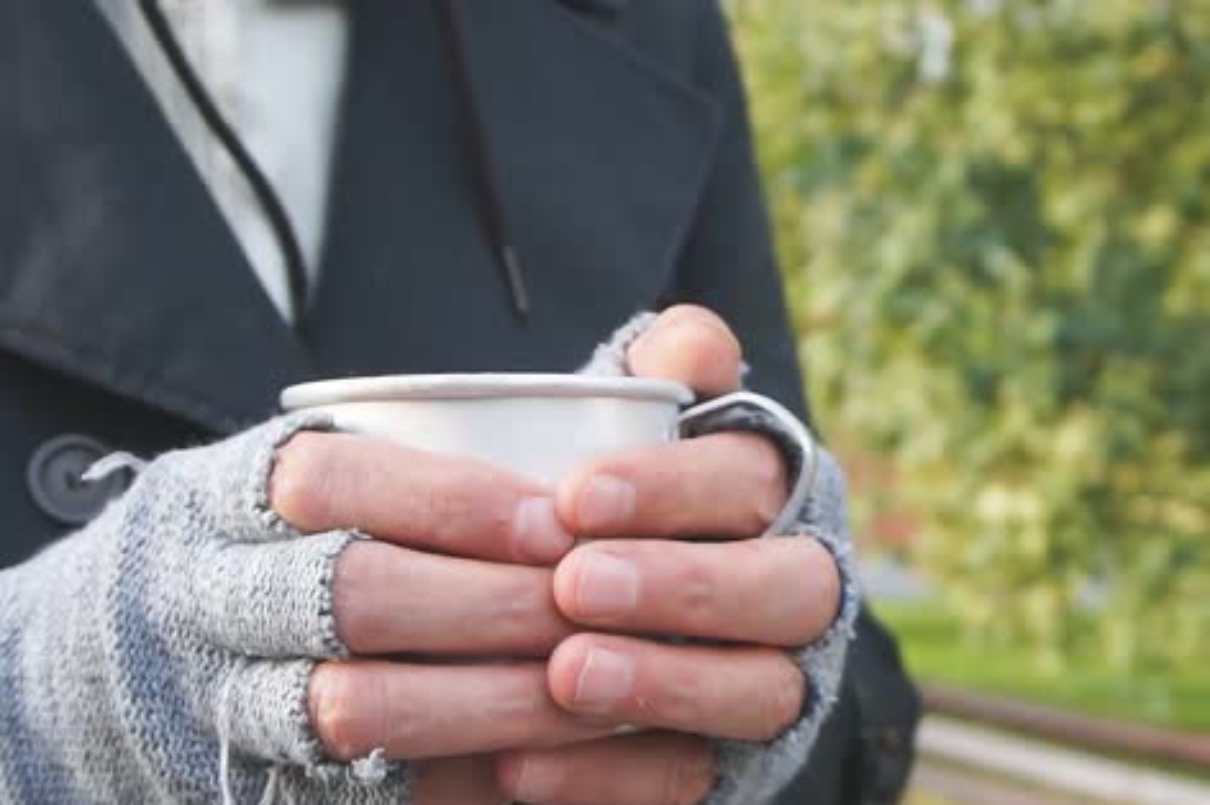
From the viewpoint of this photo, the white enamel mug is 58 cm away.
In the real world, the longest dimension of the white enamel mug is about 11 cm.
